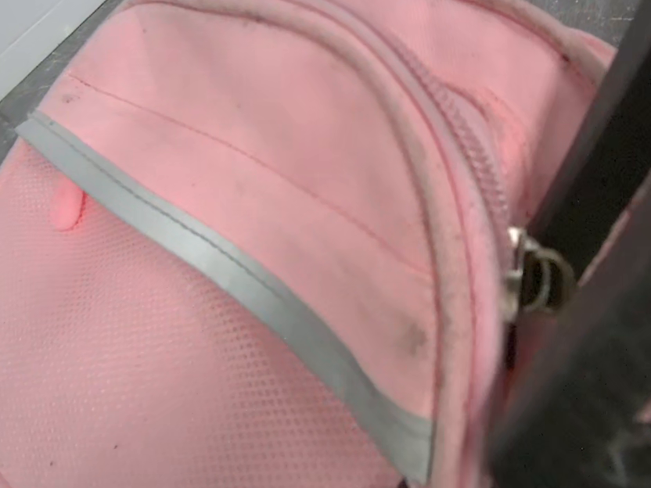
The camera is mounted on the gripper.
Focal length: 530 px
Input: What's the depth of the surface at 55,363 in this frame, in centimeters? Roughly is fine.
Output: about 18 centimeters
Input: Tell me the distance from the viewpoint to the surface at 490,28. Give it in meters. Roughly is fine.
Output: about 0.11 meters
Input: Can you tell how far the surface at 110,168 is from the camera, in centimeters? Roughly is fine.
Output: about 16 centimeters
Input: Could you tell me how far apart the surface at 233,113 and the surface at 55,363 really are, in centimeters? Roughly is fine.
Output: about 9 centimeters
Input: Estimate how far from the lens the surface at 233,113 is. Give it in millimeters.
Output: about 139 millimeters
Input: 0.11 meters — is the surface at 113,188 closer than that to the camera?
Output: no
